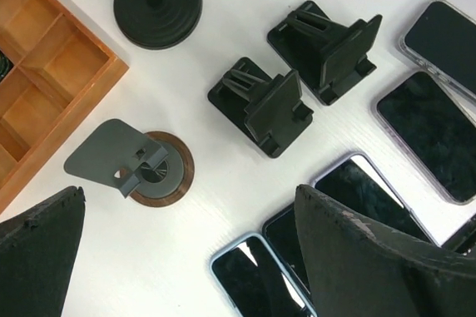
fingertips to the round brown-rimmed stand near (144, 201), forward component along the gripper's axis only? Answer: Close to 15.0 cm.
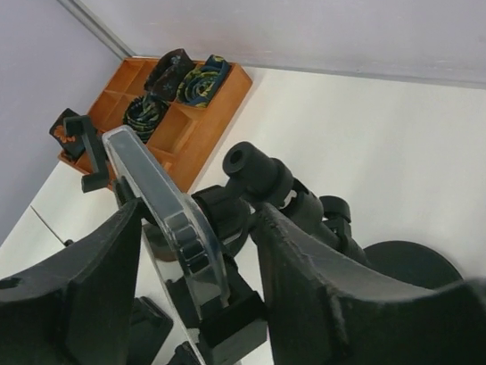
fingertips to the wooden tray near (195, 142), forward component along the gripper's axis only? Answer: Close to 30.6 cm.
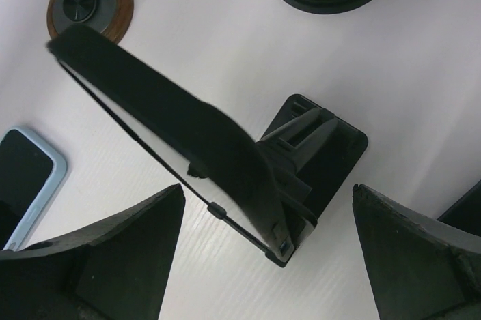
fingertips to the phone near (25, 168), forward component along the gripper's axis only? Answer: Close to 8.2 cm.
